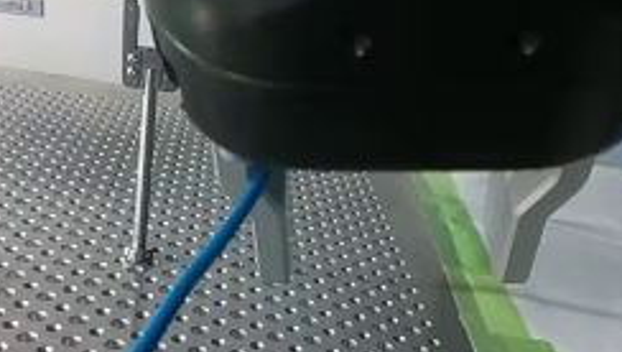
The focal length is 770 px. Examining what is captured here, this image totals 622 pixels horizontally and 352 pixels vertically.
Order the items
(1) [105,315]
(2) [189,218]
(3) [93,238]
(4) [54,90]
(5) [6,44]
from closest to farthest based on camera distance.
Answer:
1. (1) [105,315]
2. (3) [93,238]
3. (2) [189,218]
4. (4) [54,90]
5. (5) [6,44]

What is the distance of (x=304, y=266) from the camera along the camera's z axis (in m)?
0.490

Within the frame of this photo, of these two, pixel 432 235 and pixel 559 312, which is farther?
pixel 432 235

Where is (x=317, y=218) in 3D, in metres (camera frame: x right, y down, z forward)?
(0.005, 0.031, 0.572)

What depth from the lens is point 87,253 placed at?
461 mm

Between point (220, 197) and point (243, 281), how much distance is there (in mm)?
133

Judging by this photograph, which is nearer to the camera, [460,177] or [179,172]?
[179,172]

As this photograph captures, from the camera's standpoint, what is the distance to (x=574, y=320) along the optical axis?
0.490m

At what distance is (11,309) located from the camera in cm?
39.0

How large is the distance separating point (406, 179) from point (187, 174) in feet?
0.653

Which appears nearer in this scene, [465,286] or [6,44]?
[465,286]

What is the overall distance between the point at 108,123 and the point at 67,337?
1.154 feet

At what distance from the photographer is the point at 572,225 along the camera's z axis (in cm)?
67.4

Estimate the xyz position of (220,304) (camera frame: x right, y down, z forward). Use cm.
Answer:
(-5.1, 7.2, 43.2)

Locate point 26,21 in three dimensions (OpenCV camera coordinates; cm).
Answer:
(-43.8, -23.6, 123.5)

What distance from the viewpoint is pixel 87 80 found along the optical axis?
0.822 metres

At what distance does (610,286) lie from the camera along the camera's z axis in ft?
1.846

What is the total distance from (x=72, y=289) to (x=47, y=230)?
0.073 meters

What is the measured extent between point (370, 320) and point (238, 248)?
10.8cm

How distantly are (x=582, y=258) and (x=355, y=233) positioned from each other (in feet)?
0.623

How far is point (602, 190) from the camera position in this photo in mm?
791

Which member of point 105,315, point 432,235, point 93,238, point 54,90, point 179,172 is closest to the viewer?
point 105,315

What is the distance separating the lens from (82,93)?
0.777 m
